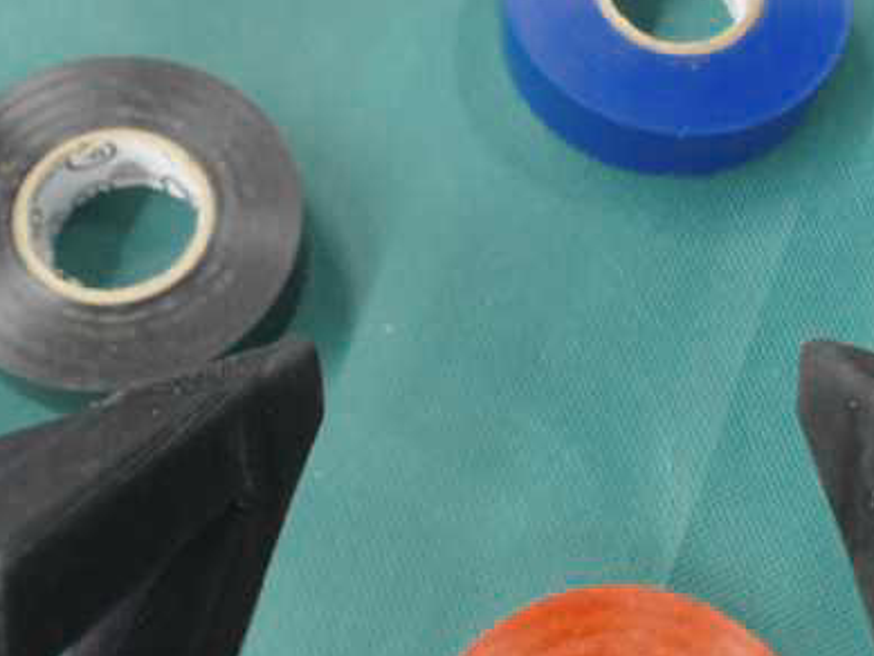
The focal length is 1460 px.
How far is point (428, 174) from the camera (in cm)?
30.7
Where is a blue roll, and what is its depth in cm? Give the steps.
Pixel: (643, 102)
Opposite edges: (504, 6), (848, 6)
Span in pixels = 848 - 504 = 344 px
Actual span: about 7.3 cm
Distance = focal length * actual span / span in pixels = 1460 * 7.3 / 344 = 31.0 cm
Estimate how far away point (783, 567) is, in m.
0.281
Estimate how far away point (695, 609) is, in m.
0.257
